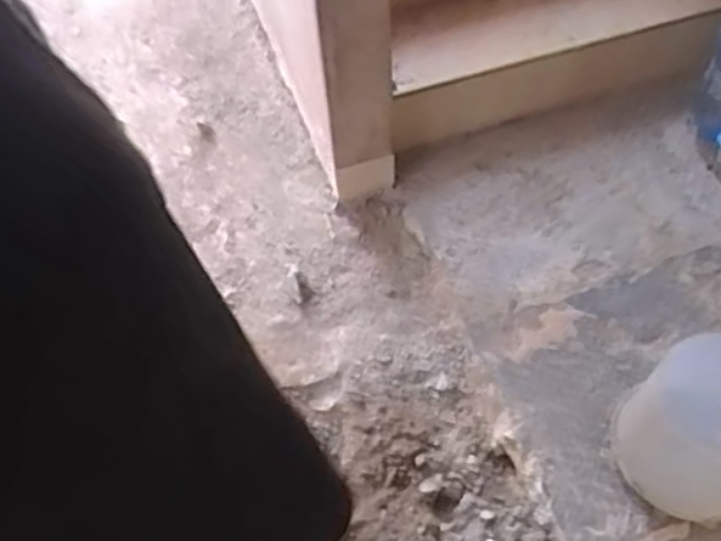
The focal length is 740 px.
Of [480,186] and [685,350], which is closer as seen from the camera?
[685,350]

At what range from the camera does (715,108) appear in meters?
1.78

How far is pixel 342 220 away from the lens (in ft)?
5.68

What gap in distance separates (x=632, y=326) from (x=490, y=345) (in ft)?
0.96

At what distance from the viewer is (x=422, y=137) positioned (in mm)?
1836

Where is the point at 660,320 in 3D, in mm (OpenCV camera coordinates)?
(615, 102, 1505)

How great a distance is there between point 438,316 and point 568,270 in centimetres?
30.2

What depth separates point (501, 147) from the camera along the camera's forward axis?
180.5cm

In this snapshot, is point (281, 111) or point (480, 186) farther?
point (281, 111)

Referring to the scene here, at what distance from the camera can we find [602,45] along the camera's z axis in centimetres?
182.1

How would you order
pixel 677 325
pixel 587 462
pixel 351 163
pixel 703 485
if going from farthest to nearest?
pixel 351 163 > pixel 677 325 > pixel 587 462 > pixel 703 485

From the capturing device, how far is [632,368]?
4.705 feet

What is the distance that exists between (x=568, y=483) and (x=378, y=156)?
797mm

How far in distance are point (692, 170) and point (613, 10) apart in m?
0.46

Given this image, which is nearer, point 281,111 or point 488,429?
point 488,429

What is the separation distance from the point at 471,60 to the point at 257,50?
680mm

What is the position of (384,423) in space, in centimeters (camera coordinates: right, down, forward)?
(4.8, 29.9, 144.6)

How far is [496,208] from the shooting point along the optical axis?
1.70 meters

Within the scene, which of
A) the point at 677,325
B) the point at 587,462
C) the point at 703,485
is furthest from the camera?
the point at 677,325

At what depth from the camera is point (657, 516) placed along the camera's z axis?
50.16 inches

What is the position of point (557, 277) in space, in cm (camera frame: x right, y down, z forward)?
(42.5, 1.6, 159.2)

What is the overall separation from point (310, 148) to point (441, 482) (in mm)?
872

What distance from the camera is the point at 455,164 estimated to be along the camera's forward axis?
178.5 centimetres
